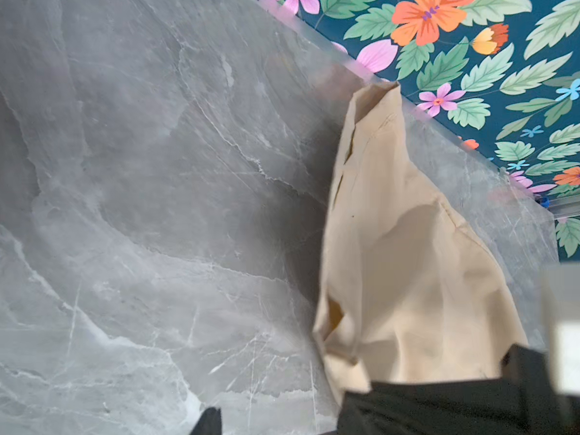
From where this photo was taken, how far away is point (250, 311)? 23.8cm
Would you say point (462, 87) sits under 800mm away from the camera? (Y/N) Y
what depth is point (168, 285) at 20.8cm
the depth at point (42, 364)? 16.2cm
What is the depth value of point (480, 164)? 52.3cm
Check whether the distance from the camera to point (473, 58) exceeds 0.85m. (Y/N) N
